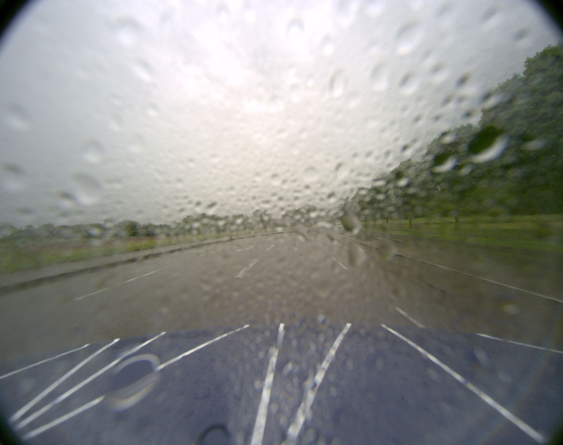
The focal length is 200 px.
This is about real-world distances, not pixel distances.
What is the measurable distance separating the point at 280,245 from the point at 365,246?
6.15 meters

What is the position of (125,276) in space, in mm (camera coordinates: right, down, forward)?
(-5739, 1909, 7233)

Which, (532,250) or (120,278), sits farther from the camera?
(532,250)

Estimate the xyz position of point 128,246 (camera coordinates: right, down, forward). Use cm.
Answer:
(-1110, 153, 1425)

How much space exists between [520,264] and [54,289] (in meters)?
20.0

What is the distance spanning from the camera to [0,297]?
5553 mm

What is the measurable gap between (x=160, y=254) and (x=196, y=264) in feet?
16.7

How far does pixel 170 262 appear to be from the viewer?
969 centimetres

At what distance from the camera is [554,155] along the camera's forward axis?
12731 mm

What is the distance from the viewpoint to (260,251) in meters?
12.2

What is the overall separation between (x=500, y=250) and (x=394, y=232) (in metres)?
12.9

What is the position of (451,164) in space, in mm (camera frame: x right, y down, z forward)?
(19318, -6873, 22653)

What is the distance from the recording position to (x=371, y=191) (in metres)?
41.2

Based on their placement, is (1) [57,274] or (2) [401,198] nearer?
(1) [57,274]

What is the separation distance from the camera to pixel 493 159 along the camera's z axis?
47.9 feet

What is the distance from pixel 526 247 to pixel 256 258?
1357 cm

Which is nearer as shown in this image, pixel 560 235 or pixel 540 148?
pixel 540 148

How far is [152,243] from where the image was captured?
1676 cm

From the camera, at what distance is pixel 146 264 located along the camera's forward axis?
9576 mm

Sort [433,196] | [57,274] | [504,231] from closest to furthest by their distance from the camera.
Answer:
1. [57,274]
2. [504,231]
3. [433,196]

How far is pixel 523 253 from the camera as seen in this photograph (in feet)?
32.1

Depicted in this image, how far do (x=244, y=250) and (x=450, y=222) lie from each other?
48.5m

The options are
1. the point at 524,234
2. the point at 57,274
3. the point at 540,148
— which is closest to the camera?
the point at 57,274
